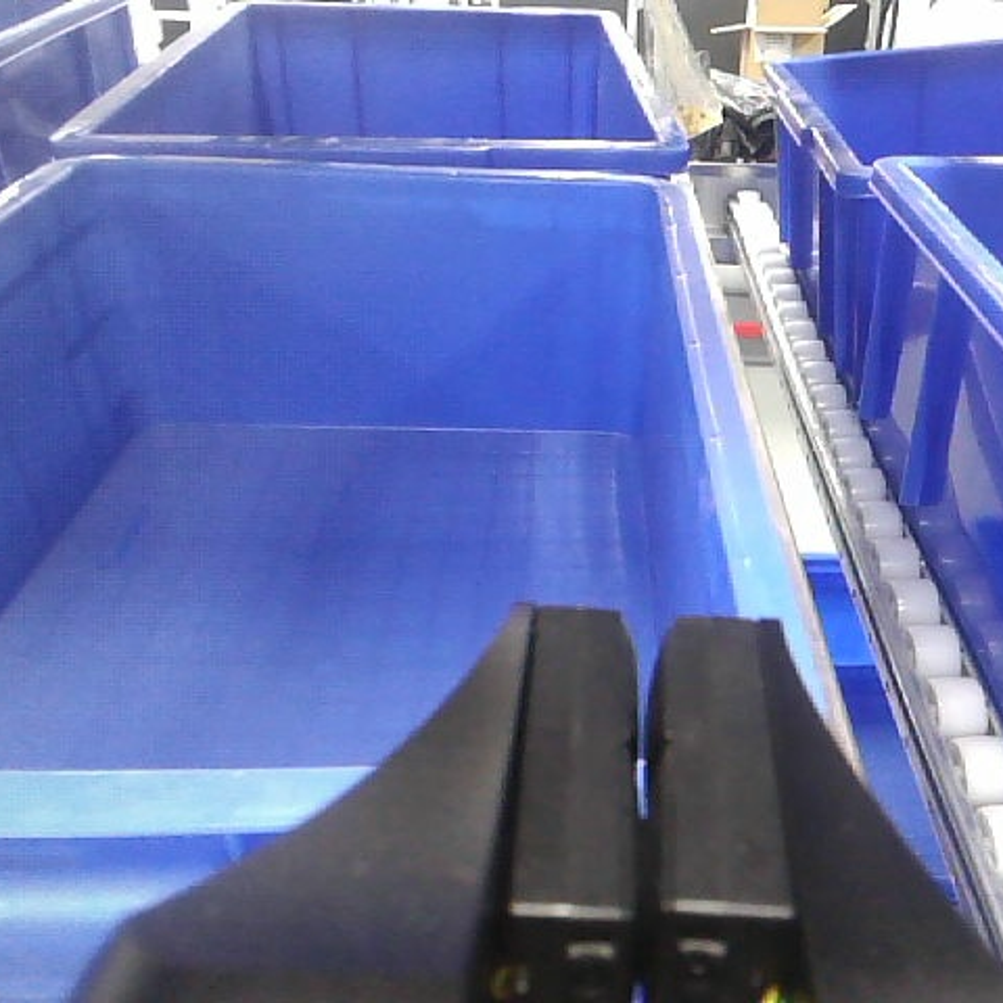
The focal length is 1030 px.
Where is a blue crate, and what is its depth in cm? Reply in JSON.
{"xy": [289, 82], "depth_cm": 98.1}
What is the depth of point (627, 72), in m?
0.757
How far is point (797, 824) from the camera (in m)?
0.086
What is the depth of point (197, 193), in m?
0.541
